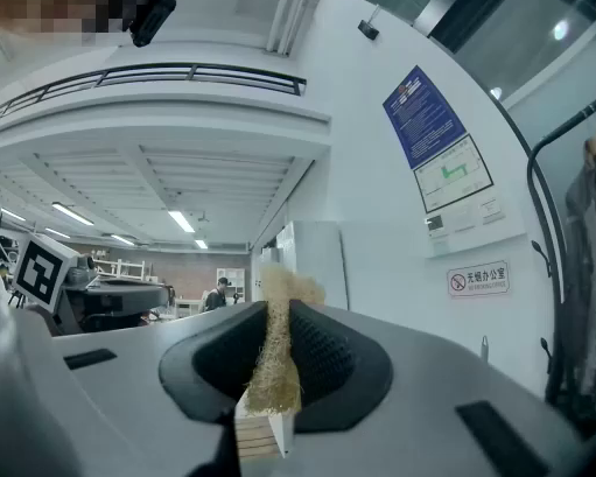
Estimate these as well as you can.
When you look at this picture and think about how far things are from the camera, which would you say is nearer, the spot at pixel (254, 224) or the spot at pixel (258, 336)? spot at pixel (258, 336)
The spot at pixel (236, 193) or the sponge at (275, 343), farther from camera? spot at pixel (236, 193)
Estimate depth: the spot at pixel (362, 82). (in m) 0.94
What is the depth value of the spot at pixel (296, 246), in m? 1.16
The spot at pixel (254, 224) is how far from the spot at pixel (174, 179), in m? 2.22
What's the range from the camera to the spot at pixel (267, 194), in m? 2.75
I'd like the distance from the camera to the spot at pixel (174, 179). (in m) 1.98
